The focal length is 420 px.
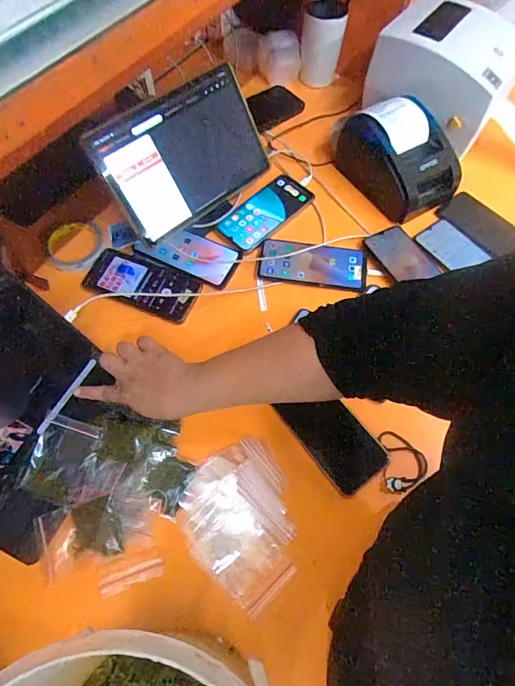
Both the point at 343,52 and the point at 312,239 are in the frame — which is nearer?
the point at 312,239

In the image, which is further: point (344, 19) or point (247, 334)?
point (344, 19)

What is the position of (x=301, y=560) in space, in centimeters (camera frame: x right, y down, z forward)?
(5.0, 24.8, 47.5)

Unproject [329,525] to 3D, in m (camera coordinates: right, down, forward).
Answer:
(0.085, 0.215, 0.491)

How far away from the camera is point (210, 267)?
64.3cm

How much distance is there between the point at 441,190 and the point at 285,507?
2.003 ft

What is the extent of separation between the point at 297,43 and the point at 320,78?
0.473 feet

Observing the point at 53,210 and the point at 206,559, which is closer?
the point at 206,559

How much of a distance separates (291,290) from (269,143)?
12.50 inches

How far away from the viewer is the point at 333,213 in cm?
69.7

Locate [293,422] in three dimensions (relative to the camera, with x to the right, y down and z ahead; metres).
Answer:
(0.046, 0.101, 0.530)

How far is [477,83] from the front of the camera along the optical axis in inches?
24.71

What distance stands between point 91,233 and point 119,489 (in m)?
0.41

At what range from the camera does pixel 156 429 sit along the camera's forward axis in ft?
1.72

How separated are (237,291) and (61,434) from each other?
30.5cm

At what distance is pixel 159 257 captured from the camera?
0.65 meters

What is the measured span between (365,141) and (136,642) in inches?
28.99

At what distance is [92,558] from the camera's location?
0.47 m

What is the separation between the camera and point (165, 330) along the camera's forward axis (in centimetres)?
60.6

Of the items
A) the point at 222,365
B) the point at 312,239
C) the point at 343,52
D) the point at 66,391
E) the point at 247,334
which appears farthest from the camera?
the point at 343,52

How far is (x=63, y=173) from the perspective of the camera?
59.1cm

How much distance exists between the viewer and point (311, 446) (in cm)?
52.5

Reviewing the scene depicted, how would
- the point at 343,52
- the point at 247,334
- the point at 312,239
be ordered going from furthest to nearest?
the point at 343,52
the point at 312,239
the point at 247,334
